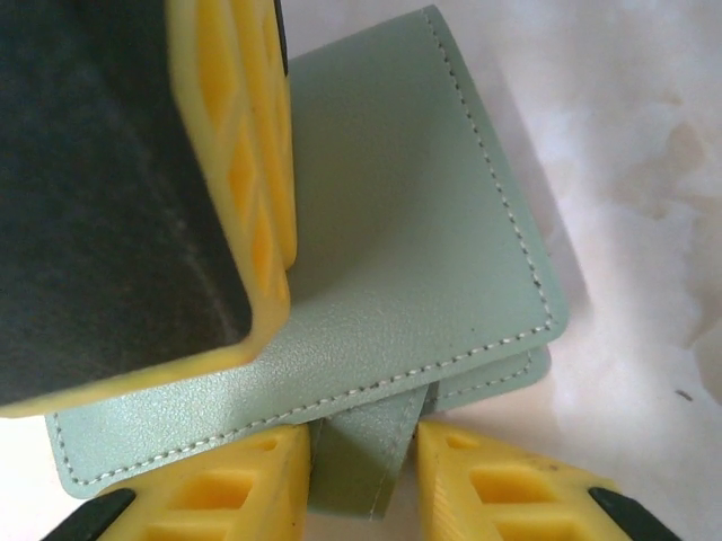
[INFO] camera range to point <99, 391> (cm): 4.7
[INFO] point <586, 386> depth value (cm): 9.1
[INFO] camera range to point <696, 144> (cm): 9.2
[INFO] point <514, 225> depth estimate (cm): 8.2
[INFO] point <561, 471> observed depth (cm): 6.8
